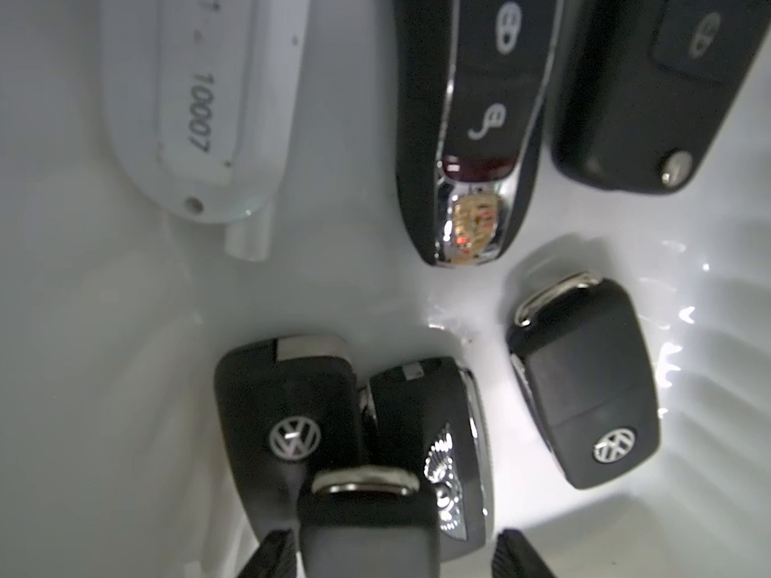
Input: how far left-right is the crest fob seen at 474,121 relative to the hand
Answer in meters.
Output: Around 0.015 m to the right.
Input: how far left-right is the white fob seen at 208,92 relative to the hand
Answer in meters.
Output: Around 0.031 m to the left.
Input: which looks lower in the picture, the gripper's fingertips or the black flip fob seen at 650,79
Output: The gripper's fingertips are lower in the picture.
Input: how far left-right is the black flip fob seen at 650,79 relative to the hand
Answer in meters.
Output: Around 0.049 m to the right.
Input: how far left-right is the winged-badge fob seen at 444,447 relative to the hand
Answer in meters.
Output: Around 0.014 m to the right.
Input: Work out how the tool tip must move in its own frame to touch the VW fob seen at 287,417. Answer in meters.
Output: You'd move 0.025 m to the left, 0.027 m up and 0.013 m forward.
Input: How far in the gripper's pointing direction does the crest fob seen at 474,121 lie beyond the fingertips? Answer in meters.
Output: 0.016 m along the approach axis.
